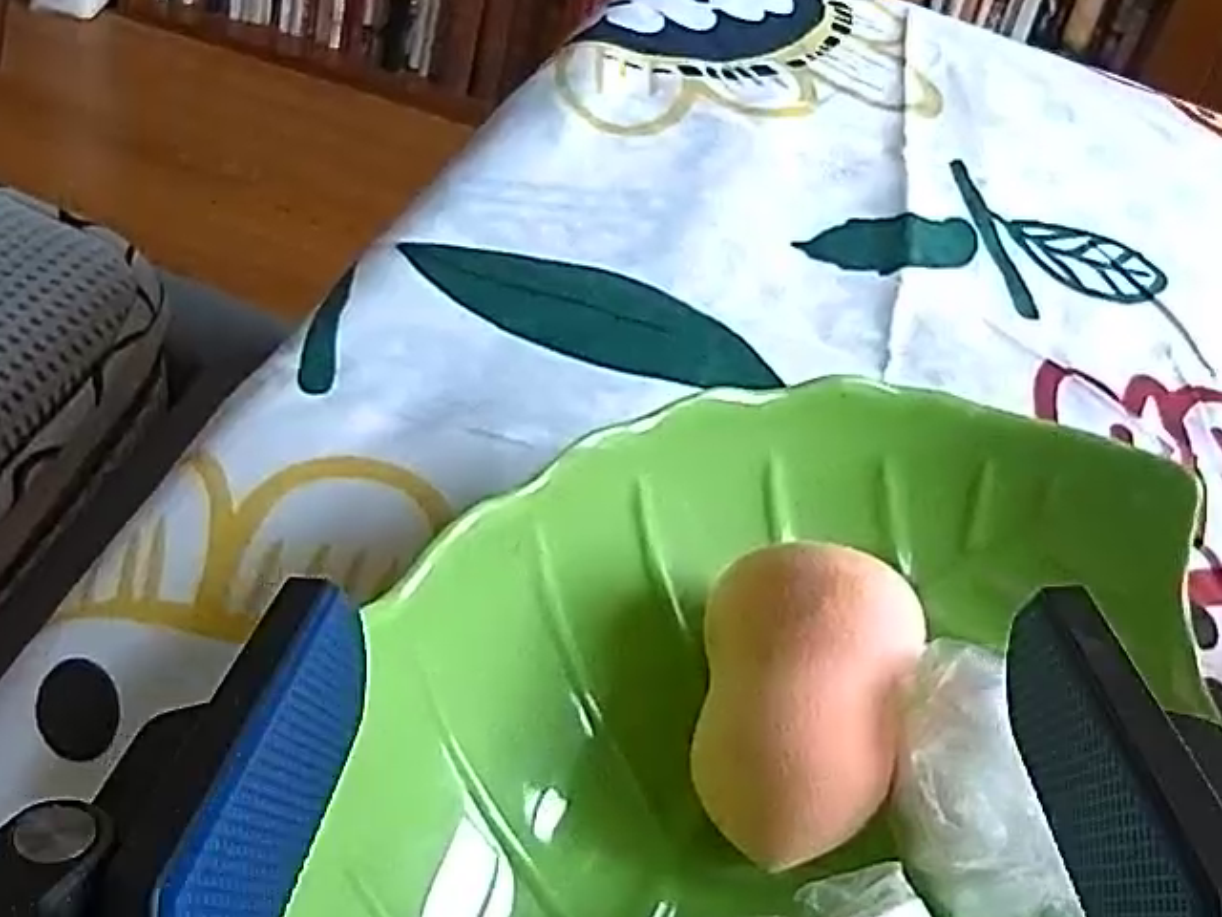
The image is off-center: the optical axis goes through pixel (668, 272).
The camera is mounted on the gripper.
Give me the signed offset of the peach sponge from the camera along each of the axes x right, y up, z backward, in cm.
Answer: (1.9, -6.9, -17.5)
